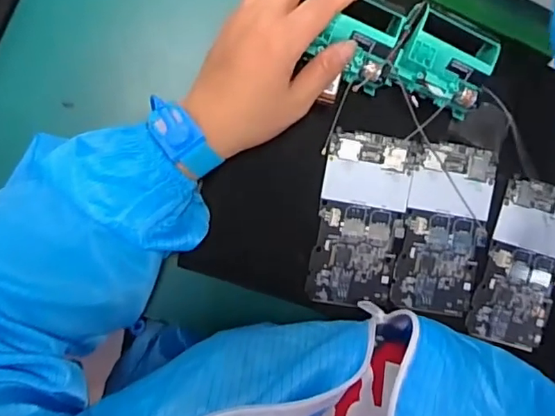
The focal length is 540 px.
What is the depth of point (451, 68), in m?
0.372
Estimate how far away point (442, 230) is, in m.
0.414
